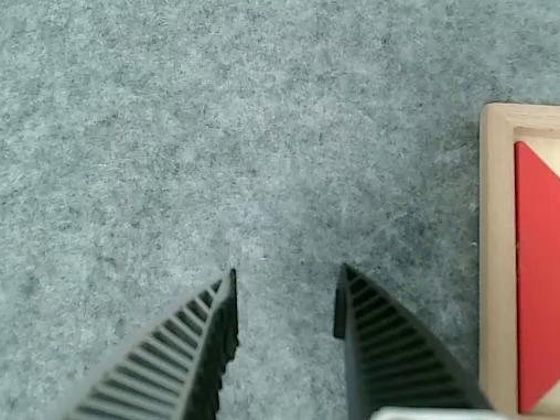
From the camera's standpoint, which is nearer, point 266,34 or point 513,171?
point 513,171

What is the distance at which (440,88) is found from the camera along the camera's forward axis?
0.574ft

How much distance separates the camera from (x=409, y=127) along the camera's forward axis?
0.570ft

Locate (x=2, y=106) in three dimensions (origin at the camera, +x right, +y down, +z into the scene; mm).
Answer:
(-106, -40, 193)

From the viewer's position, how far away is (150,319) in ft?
0.569

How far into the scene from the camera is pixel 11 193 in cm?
18.7

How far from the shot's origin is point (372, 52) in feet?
0.590

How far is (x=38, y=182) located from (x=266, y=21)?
0.103m

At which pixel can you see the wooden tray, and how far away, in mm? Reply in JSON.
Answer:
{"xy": [498, 258], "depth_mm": 160}

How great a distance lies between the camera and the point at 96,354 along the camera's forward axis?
0.174m

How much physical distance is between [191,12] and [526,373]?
0.171 metres

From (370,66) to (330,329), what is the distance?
9.4 cm

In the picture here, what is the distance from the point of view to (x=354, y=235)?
0.557ft

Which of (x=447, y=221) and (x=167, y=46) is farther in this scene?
(x=167, y=46)

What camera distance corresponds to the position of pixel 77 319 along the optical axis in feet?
0.579

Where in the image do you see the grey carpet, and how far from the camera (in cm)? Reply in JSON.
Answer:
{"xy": [161, 104], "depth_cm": 18.5}

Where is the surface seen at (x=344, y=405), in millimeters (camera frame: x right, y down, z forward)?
(21, 63, 161)

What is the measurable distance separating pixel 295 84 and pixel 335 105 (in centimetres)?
1.7
